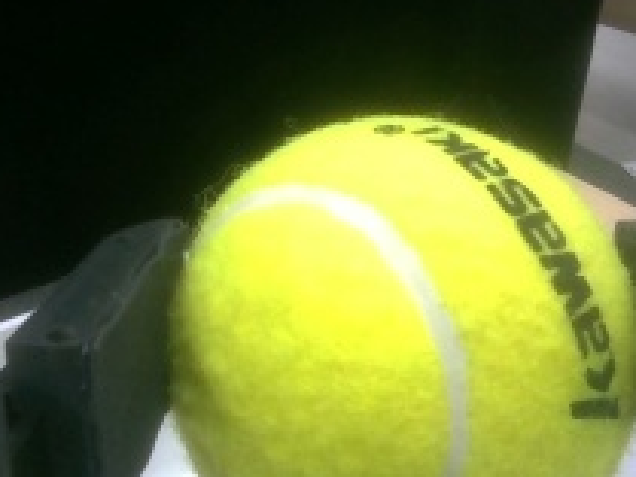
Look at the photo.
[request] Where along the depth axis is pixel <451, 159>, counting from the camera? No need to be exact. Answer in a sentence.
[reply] From the lens, pixel <451, 159> is about 7cm away.
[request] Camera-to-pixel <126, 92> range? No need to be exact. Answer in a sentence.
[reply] Relative to the camera, pixel <126, 92> sits at a depth of 111cm.
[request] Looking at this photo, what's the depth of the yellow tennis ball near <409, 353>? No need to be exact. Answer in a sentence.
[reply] Along the camera's viewing axis, the yellow tennis ball near <409, 353> is 6cm out.
